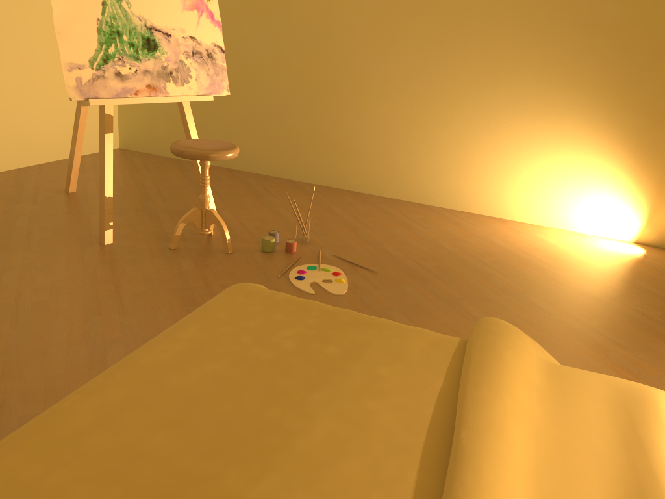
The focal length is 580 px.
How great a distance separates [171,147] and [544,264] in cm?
217

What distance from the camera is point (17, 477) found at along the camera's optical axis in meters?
0.93

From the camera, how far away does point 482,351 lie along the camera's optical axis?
4.34 feet

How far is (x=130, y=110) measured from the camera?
510 centimetres

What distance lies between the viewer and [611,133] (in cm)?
375

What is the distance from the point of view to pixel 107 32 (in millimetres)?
2879

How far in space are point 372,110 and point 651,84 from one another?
1828mm

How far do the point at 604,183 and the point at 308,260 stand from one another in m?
2.16

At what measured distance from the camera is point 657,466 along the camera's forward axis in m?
1.04

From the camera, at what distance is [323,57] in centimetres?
431

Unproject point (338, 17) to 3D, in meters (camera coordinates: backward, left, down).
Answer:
(-4.18, -0.04, -1.69)

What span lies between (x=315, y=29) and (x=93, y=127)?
211cm

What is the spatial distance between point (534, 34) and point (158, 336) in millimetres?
3337

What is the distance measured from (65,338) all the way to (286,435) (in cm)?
139

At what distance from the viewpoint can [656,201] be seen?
3.77 metres

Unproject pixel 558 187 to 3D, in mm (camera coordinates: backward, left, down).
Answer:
(-3968, -1559, -427)

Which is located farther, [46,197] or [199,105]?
[199,105]

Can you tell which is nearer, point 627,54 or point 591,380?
point 591,380

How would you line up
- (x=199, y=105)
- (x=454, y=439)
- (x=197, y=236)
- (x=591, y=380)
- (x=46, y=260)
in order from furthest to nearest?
(x=199, y=105), (x=197, y=236), (x=46, y=260), (x=591, y=380), (x=454, y=439)

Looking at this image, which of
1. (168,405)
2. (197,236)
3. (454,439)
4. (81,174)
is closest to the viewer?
(454,439)

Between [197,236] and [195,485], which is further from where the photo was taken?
[197,236]

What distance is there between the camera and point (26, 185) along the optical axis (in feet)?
12.9

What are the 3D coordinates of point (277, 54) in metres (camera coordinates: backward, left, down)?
(-4.44, 0.42, -1.50)
